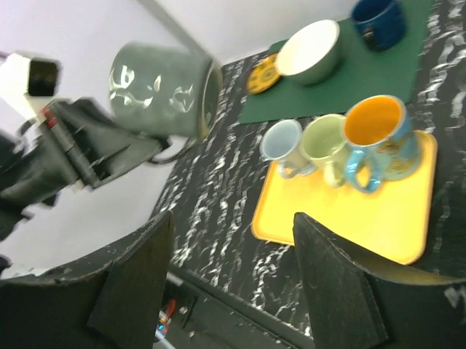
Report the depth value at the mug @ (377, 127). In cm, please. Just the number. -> 44.2
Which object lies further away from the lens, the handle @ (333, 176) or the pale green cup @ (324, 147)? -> pale green cup
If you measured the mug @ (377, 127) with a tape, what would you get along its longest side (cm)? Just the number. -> 13.0
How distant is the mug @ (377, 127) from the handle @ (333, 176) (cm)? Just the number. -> 10.3
